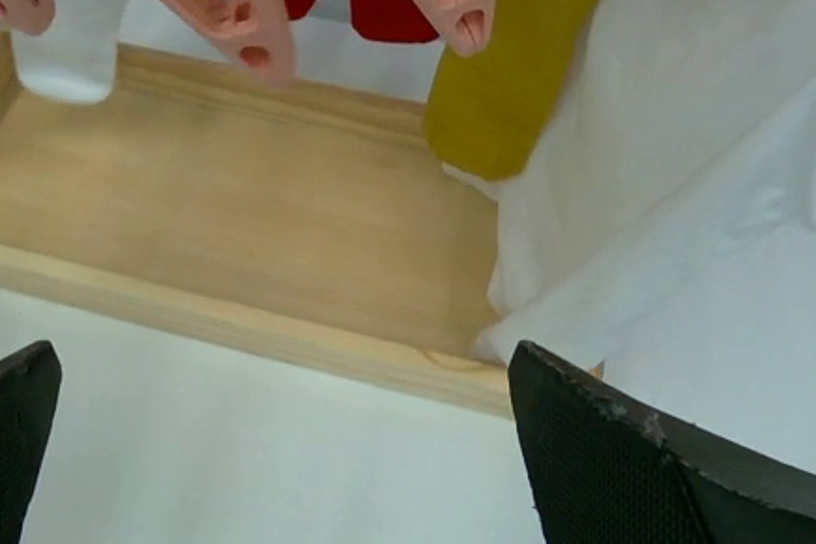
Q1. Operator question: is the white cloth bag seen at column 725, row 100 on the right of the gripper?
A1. yes

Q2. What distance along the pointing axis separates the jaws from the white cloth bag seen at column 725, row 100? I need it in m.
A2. Roughly 0.150 meters ahead of the tips.

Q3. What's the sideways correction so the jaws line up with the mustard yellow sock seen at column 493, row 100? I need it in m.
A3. Should be 0.135 meters right.

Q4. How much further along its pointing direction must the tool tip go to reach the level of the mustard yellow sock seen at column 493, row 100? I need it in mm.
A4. 316 millimeters or so.

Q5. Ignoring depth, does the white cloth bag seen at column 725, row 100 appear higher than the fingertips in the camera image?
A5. Yes.

